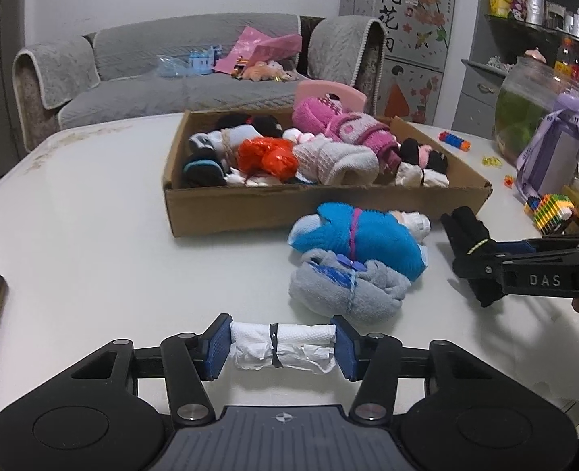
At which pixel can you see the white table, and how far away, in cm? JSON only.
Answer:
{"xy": [83, 230], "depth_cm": 23.4}

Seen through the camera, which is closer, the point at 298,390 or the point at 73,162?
the point at 298,390

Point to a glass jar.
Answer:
(526, 113)

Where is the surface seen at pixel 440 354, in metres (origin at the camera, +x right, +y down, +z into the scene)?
(0.048, 0.037, 0.082)

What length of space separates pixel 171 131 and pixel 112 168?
140 millimetres

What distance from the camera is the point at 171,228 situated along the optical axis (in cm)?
22.4

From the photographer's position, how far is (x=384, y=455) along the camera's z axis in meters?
0.04

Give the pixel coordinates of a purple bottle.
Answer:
[554, 157]

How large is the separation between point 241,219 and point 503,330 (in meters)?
0.23

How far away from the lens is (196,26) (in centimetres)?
128.0

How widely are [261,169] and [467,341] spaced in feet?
0.73

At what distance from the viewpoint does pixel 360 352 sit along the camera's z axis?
100mm

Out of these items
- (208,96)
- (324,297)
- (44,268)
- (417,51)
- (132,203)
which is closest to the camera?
(324,297)

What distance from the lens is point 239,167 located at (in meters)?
0.27

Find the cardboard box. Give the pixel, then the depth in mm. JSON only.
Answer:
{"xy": [268, 209], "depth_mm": 228}

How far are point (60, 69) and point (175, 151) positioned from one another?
127.2 centimetres

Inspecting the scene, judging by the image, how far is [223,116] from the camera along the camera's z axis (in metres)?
0.36

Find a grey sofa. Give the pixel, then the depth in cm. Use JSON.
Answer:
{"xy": [187, 84], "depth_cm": 112.6}

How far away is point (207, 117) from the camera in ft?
1.24

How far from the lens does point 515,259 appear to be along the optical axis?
0.15 meters

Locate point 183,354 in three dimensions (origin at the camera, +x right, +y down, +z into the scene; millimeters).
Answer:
(-34, 38, 87)

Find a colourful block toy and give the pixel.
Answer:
(552, 209)
